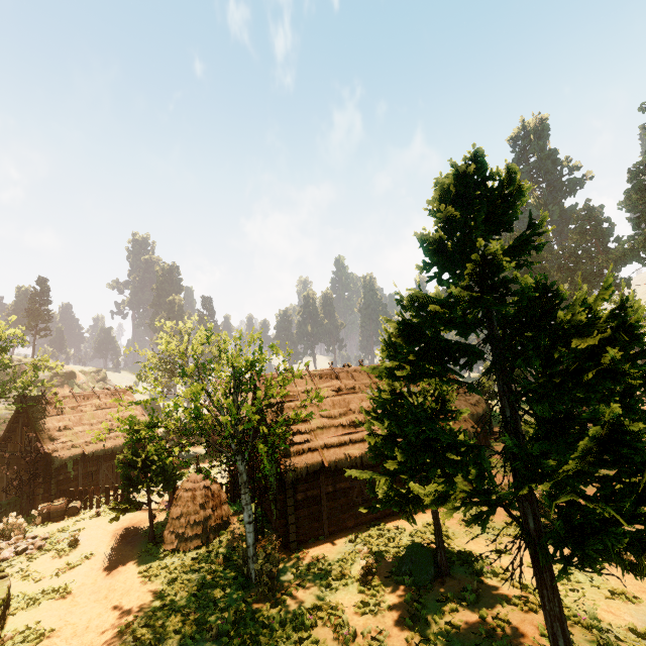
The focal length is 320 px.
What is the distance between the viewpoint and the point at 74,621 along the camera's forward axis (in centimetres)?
1188

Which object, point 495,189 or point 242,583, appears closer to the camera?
point 495,189

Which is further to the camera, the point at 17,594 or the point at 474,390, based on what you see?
the point at 17,594

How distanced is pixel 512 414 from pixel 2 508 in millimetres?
29480

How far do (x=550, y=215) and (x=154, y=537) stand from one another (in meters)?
91.0

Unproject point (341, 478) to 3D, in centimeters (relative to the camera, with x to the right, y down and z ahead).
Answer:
(93, 777, 1609)

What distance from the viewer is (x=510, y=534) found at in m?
14.5

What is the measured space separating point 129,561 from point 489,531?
55.4 ft

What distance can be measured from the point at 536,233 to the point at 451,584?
37.0 ft

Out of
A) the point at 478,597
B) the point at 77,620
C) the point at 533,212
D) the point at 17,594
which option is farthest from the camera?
the point at 533,212

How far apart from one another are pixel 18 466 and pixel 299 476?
2380 centimetres

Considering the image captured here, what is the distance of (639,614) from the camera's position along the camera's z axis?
9422mm

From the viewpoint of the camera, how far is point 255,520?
51.0ft

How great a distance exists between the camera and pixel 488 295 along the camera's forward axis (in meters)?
6.19

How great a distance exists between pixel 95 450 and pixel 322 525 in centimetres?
1965

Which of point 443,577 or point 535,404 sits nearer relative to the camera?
point 535,404

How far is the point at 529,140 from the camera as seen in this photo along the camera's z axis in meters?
77.4

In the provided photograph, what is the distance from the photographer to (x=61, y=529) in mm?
18734

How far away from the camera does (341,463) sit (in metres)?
15.9

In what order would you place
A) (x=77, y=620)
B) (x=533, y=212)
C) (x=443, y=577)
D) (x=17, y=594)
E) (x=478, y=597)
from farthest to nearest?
(x=533, y=212) → (x=17, y=594) → (x=77, y=620) → (x=443, y=577) → (x=478, y=597)

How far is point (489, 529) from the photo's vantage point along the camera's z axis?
15094 mm

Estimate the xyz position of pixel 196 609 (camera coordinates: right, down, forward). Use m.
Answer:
(-4.50, 10.17, 11.48)

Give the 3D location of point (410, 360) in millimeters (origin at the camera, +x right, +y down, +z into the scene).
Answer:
(1816, 787, 6719)
